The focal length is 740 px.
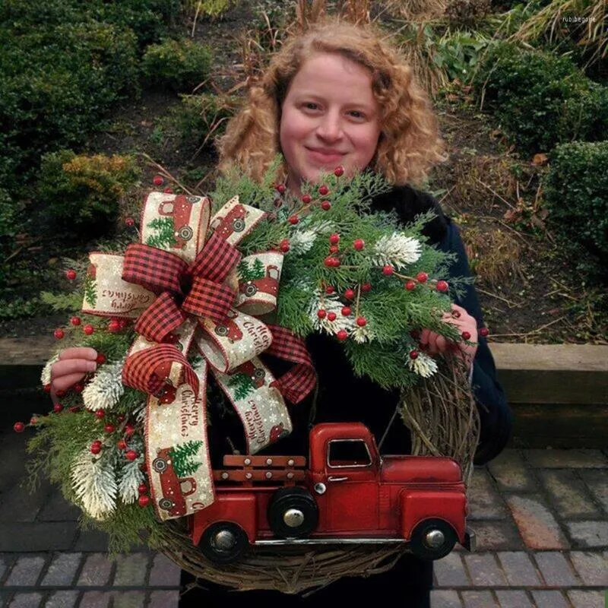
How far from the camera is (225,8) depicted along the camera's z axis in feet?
24.2

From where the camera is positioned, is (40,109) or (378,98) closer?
(378,98)

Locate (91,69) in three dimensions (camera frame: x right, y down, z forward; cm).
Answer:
(-170, -188, 595)

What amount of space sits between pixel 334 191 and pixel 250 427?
1.71 feet

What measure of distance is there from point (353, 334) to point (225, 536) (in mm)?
446

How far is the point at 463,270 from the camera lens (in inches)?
81.9

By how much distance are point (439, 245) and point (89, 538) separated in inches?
92.9

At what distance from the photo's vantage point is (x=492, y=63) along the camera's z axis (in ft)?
21.1

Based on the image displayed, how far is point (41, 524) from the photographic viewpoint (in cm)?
360

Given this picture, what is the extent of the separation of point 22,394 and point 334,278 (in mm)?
3112

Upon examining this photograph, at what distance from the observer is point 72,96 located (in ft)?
18.2

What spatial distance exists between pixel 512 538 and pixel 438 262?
2404mm

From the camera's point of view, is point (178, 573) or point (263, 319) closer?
point (263, 319)

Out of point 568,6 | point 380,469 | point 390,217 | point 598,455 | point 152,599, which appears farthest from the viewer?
point 568,6

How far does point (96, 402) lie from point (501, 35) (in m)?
6.59

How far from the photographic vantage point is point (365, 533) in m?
1.43

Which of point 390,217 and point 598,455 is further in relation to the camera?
point 598,455

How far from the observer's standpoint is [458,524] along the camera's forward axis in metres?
1.47

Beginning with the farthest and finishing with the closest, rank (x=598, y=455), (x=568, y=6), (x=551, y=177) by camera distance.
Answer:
(x=568, y=6) > (x=551, y=177) > (x=598, y=455)

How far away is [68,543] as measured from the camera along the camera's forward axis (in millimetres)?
3469

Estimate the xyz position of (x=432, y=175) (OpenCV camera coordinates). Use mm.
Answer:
(957, -957, 5543)

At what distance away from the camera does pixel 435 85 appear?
6.58m

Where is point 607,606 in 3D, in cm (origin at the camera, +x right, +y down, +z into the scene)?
(127, 127, 311)
